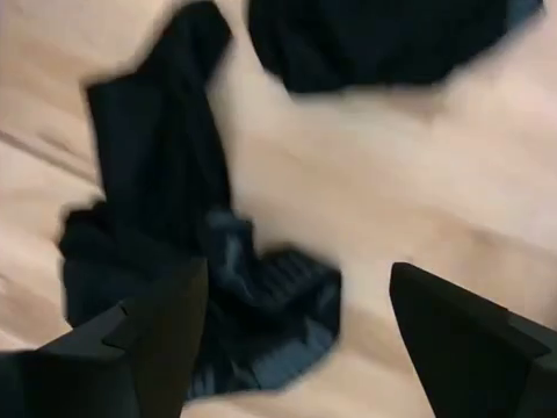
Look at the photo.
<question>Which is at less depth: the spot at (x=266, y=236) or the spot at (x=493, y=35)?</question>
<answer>The spot at (x=493, y=35)</answer>
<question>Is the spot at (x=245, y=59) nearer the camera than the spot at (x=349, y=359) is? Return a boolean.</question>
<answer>True</answer>
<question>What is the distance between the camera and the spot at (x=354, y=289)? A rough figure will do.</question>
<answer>Approx. 29 cm</answer>
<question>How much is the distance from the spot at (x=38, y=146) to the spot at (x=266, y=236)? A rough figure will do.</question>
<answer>Approx. 20 cm</answer>
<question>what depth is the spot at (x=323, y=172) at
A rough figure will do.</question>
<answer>Approx. 27 cm</answer>
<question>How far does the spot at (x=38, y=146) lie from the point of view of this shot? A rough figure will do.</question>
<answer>Approx. 30 cm</answer>
